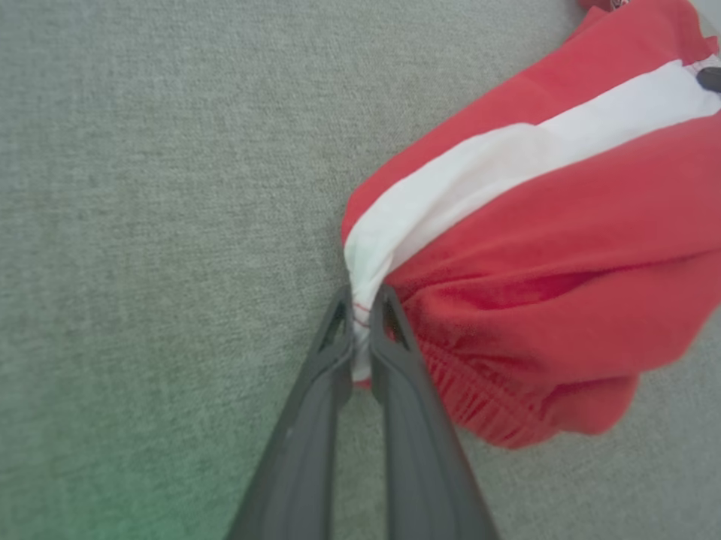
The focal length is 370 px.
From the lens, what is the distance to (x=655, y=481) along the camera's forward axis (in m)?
0.134

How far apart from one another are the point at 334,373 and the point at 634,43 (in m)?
0.244

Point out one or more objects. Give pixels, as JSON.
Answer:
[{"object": "garment", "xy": [553, 226]}]

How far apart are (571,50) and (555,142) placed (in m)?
0.067

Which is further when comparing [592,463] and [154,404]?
[592,463]

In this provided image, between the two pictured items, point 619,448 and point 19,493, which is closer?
point 19,493

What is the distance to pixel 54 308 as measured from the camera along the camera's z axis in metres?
0.084

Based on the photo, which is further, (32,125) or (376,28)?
(376,28)

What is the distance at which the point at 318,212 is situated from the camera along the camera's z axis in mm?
117

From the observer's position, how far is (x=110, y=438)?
79 millimetres

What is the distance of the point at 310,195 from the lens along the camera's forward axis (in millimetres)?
118

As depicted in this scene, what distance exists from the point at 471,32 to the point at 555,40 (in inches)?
2.64

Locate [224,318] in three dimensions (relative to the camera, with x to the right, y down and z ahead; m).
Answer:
(-0.036, 0.013, 0.096)

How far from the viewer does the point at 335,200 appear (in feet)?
0.398

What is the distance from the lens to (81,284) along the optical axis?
8.8cm

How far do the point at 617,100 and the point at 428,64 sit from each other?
0.097m

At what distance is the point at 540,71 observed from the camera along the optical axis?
174 millimetres

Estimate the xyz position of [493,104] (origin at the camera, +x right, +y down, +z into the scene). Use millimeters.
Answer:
(56, -70, 155)
